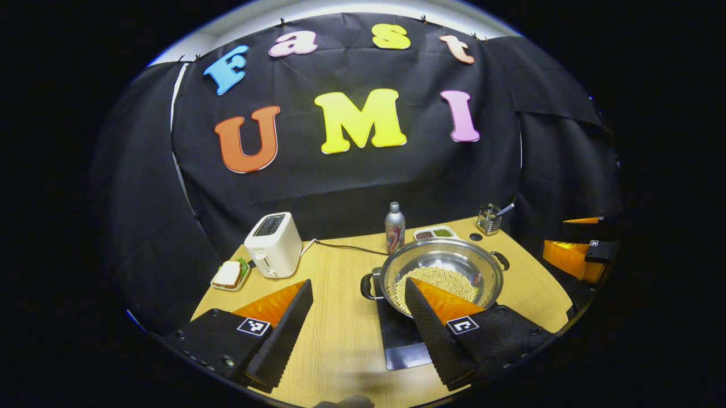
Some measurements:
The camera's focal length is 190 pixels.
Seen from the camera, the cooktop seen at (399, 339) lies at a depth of 234 millimeters.
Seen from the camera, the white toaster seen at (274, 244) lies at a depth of 409 millimeters.
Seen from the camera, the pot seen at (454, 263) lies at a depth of 363 millimeters.
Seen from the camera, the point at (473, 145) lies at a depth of 668 millimeters.
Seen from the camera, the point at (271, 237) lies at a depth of 427 millimeters.
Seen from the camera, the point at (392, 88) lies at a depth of 540 millimeters.
